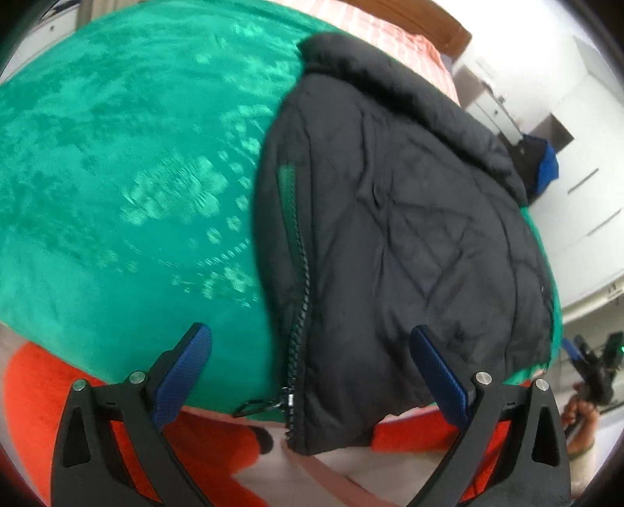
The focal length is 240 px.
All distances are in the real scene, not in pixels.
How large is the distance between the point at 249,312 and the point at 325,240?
5.2 cm

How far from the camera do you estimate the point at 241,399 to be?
100 mm

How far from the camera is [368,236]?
0.116 meters

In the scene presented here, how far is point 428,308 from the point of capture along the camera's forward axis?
136mm

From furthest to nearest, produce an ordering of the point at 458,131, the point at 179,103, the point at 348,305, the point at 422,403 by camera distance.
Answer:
the point at 458,131
the point at 179,103
the point at 422,403
the point at 348,305

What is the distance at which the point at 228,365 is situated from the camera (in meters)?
0.104

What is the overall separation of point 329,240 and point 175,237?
0.269 ft

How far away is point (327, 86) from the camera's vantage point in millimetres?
199

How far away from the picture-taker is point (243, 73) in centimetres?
20.1

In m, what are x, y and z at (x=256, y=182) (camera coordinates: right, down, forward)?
(-0.032, -0.047, 0.137)

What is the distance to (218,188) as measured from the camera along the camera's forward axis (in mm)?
136

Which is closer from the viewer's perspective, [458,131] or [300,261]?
[300,261]

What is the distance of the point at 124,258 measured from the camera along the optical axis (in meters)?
0.099

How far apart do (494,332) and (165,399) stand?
241mm

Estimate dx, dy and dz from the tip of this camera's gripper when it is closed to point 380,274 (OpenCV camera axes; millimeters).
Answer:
(40, -27, 2)

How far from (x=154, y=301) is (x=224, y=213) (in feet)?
0.208

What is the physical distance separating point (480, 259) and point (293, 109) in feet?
0.640

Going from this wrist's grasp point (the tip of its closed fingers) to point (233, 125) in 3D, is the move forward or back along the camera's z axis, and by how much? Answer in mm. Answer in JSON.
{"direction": "forward", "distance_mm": 29}

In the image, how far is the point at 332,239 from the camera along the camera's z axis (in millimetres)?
105

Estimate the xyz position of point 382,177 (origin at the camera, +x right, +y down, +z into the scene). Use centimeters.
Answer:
(4.9, -5.7, 15.3)

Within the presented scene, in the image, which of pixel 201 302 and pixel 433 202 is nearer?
pixel 201 302

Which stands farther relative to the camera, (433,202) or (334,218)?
(433,202)

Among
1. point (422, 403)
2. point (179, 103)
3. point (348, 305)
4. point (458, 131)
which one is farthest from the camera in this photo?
point (458, 131)

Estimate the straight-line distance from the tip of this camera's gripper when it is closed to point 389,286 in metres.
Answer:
0.050

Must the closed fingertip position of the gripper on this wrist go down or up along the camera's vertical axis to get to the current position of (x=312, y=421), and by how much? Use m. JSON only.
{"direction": "down", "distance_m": 0.027}

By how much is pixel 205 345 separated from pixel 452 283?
0.516 ft

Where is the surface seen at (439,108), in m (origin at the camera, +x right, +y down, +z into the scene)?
(0.203, -0.239, 0.281)
